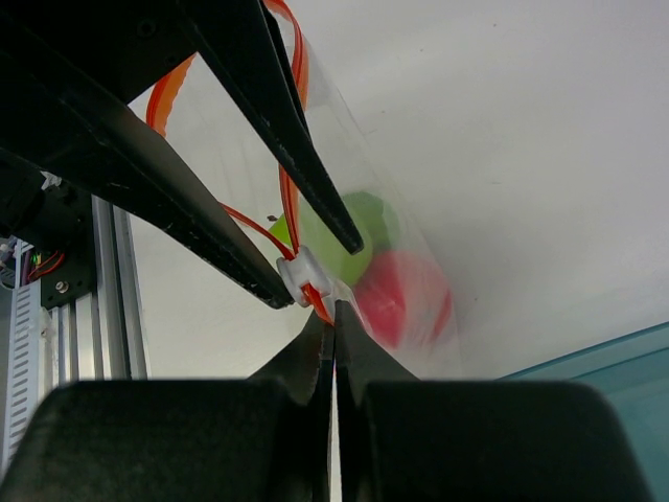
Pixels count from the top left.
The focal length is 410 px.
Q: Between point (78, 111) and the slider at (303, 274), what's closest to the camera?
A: Point (78, 111).
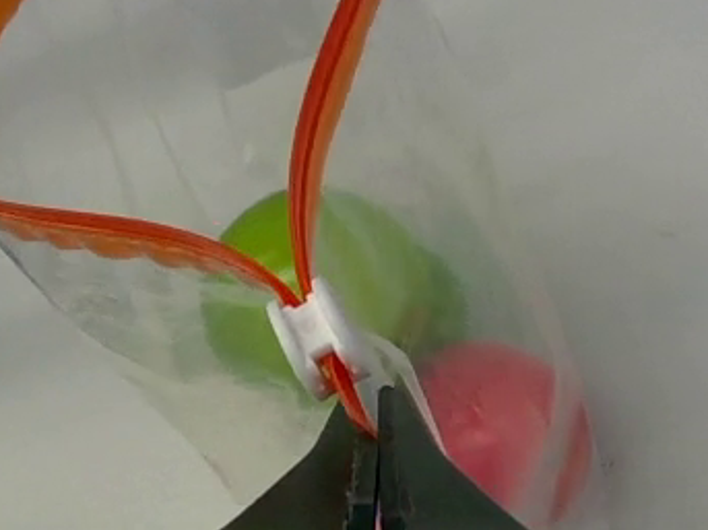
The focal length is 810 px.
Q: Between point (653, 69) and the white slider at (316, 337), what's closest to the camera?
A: The white slider at (316, 337).
